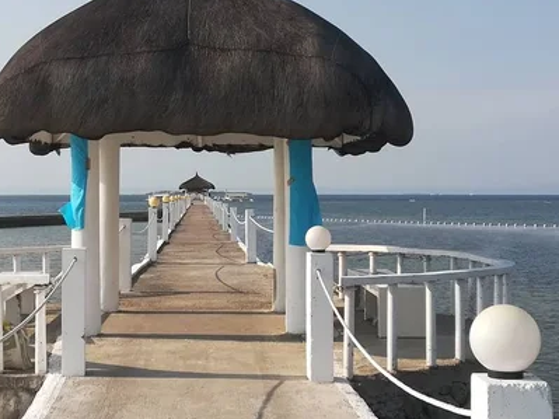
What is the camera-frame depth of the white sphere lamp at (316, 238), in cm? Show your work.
Edge pixels: (318, 225), (318, 251)
Physical span across the view: about 23.5 cm
Span in the image = 251 - 225 = 26 px
Focal length: about 830 px
Depth = focal length * physical span / span in the image = 830 * 23.5 / 26 = 750.2 cm
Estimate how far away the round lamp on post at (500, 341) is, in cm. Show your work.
Edge pixels: (504, 303), (504, 377)
Physical span across the view: about 29.3 cm
Span in the image = 377 - 303 = 74 px
Depth = focal length * physical span / span in the image = 830 * 29.3 / 74 = 328.6 cm
